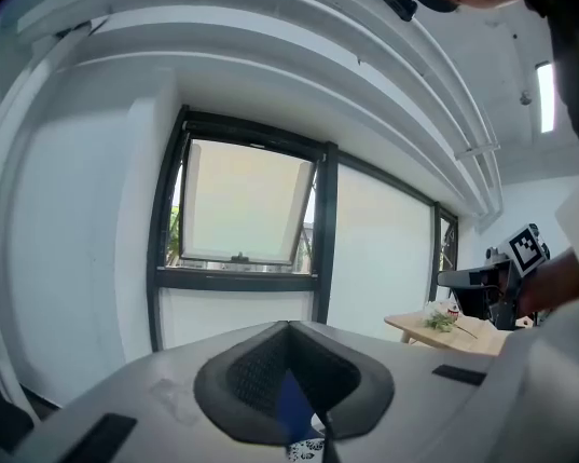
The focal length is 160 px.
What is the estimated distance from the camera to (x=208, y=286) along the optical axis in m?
0.70

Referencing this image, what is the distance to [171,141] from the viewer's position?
0.63 metres

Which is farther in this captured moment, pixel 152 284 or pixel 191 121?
pixel 191 121

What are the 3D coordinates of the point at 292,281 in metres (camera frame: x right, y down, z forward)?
(0.019, 0.270, 0.859)

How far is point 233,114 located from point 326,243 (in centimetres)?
88.4

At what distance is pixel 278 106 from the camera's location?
0.71 meters

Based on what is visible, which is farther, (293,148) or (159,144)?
(293,148)

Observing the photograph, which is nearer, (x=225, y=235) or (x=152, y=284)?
(x=152, y=284)

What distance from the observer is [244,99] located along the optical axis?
0.67 m

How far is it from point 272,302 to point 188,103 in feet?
3.85

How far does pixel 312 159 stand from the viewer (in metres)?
0.97

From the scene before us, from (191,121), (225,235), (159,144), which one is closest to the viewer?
(159,144)

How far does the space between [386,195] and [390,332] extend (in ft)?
4.11

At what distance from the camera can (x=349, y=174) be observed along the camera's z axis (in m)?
1.10

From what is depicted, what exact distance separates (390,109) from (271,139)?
765 millimetres

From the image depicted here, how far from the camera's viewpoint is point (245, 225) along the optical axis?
1.01 meters

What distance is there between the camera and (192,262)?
3.008 ft

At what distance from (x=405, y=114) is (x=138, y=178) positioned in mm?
1430

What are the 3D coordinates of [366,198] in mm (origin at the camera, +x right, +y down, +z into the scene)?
(570, -253, 1153)

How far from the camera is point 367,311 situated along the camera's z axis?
1105 mm

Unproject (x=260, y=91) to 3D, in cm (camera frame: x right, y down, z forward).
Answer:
(-12.7, -64.9, 62.1)

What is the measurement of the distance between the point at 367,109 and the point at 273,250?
1081mm

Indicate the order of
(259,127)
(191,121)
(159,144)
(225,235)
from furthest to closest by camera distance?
1. (225,235)
2. (259,127)
3. (191,121)
4. (159,144)
